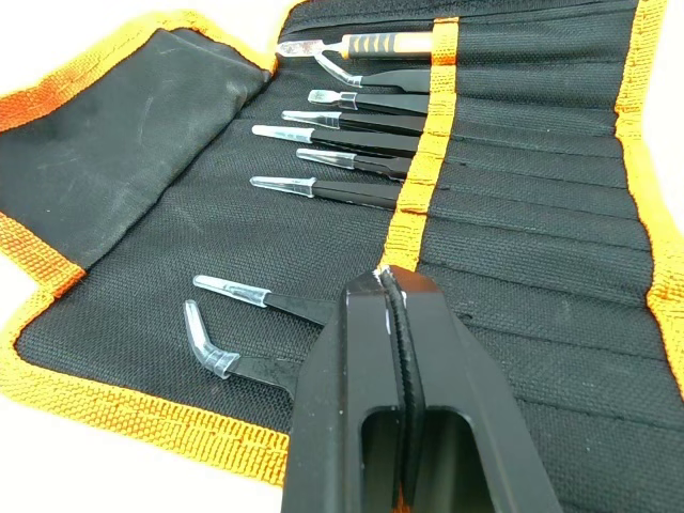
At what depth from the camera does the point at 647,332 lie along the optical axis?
9.4cm

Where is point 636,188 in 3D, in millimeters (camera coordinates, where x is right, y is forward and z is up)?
(87, 122, 19)

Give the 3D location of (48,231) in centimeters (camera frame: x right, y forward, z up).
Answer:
(-9.1, 12.8, 0.7)

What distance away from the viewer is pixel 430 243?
11.3 centimetres

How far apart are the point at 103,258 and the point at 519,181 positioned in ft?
0.429

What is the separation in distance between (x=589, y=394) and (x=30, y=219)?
0.164 meters

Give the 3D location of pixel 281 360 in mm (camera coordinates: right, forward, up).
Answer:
(-14, 96, -25)

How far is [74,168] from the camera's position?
0.149m

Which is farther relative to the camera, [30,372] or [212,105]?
[212,105]

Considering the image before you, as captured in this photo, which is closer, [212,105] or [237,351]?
[237,351]

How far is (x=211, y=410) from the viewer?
91 millimetres

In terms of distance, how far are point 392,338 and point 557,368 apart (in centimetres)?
5.0

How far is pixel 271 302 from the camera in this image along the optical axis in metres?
0.105

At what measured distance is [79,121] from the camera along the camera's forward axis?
0.169 m

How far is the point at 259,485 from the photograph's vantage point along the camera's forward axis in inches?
3.19

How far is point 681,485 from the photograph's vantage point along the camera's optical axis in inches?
2.88

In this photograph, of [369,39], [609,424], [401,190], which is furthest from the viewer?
[369,39]

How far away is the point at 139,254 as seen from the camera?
124 millimetres

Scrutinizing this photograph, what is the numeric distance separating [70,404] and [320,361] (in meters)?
0.068

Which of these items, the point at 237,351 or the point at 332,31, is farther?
the point at 332,31

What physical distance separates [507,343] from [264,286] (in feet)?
0.202

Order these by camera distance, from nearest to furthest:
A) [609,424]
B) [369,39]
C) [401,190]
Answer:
[609,424] < [401,190] < [369,39]

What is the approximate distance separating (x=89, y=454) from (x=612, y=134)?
0.182 meters
